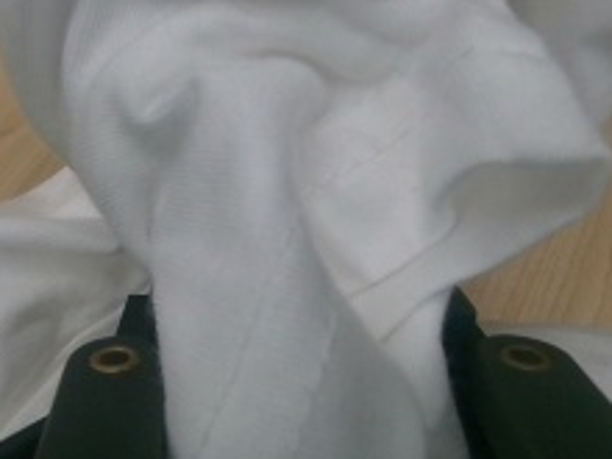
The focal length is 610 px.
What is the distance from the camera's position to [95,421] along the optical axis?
6.2cm

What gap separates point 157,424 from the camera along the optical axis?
6.4 centimetres

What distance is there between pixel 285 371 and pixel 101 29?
0.054 m

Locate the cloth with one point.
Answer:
[287,240]

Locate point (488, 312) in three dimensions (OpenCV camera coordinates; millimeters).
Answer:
(57, 27, 202)

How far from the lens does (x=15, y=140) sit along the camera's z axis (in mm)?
231

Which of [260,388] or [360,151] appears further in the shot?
[360,151]

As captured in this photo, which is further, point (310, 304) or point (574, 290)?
point (574, 290)

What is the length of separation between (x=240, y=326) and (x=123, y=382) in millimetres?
16

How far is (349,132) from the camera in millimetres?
90

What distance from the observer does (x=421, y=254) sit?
0.090 metres

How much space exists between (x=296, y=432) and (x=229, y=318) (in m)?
0.015

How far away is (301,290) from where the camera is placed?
0.233 feet

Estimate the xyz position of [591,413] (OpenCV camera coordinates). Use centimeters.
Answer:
(3.0, 2.0, 6.9)

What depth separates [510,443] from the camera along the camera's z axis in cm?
6.4

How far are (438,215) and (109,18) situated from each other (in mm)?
55

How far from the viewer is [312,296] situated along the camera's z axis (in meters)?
0.071

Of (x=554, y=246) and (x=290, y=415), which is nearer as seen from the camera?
(x=290, y=415)
